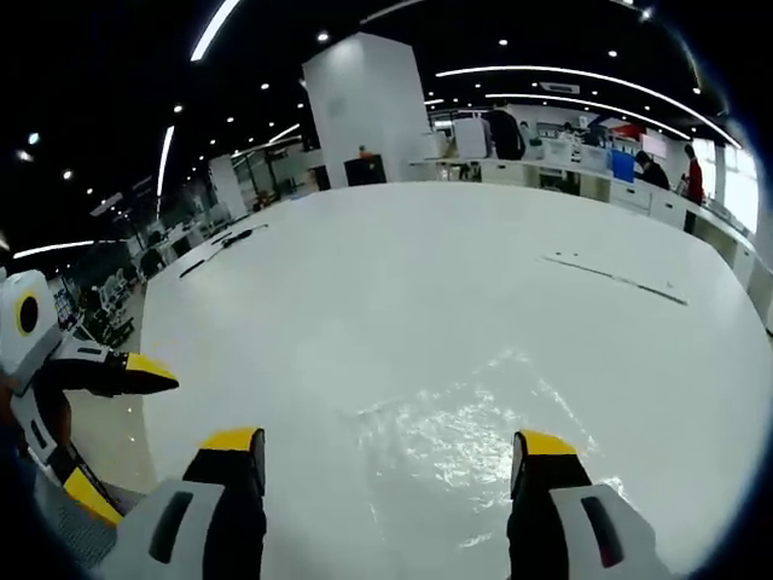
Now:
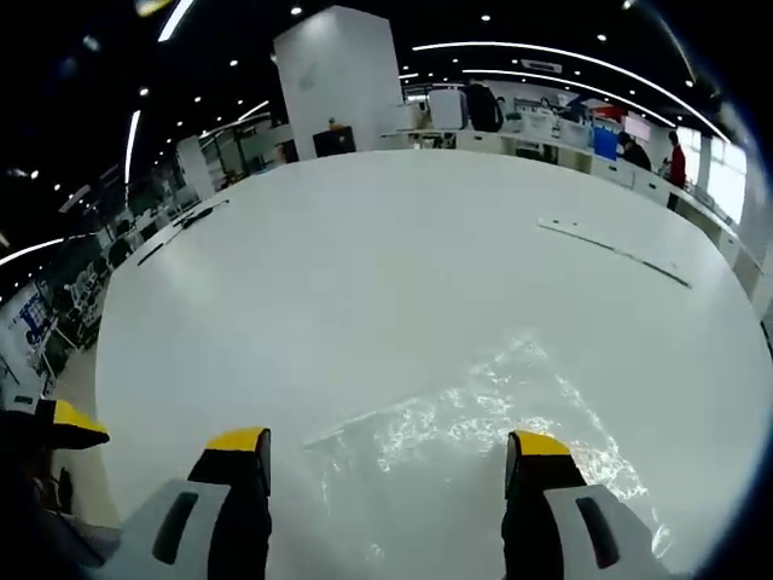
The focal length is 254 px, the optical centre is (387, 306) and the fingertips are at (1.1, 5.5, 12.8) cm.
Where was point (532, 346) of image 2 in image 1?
[526, 360]
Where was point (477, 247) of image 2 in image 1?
[486, 277]
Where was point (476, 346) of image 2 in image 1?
[477, 359]
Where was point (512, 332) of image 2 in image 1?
[508, 349]
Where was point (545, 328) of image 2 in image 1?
[539, 348]
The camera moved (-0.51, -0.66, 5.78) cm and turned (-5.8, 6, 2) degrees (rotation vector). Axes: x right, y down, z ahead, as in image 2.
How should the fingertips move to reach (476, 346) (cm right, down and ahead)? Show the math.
Match in image 1: (477, 359)
Lens distortion: small
Corrected for the turn = (477, 359) rotated by (5.8, -6, -2) degrees = (448, 329)
Parallax in x = 448 − 476 = -28 px
Pixels from centre = 448 − 387 = 61 px
Depth = (focal length × move right − pixels from centre × move ahead) ÷ parallax = (254 × (-0.51) − 61 × 5.78) ÷ (-28) = (-129.54 − 352.58) ÷ (-28) = -482.12 ÷ (-28) = 17.2 cm
Right of the camera ≈ 6.3 cm
Down from the camera ≈ 2.8 cm
Offset = (right, down, depth) − fingertips = (6.3, 2.8, 17.2) − (1.1, 5.5, 12.8) = (5.2, -2.7, 4.4) cm
If I closed now, would that point be between the fingertips? no
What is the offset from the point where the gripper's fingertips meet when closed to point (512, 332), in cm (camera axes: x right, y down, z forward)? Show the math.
Match in image 1: (508, 349)
Lens distortion: small
Corrected for the turn = (508, 349) rotated by (5.8, -6, -2) degrees = (477, 318)
Parallax in x = 477 − 512 = -35 px
Pixels from centre = 477 − 387 = 90 px
Depth = (focal length × move right − pixels from centre × move ahead) ÷ parallax = (254 × (-0.51) − 90 × 5.78) ÷ (-35) = (-129.54 − 520.2) ÷ (-35) = -649.74 ÷ (-35) = 18.6 cm
Right of the camera ≈ 10.0 cm
Down from the camera ≈ 2.1 cm
Offset = (right, down, depth) − fingertips = (10.0, 2.1, 18.6) − (1.1, 5.5, 12.8) = (8.9, -3.4, 5.8) cm
If I closed now, would that point be between the fingertips? no
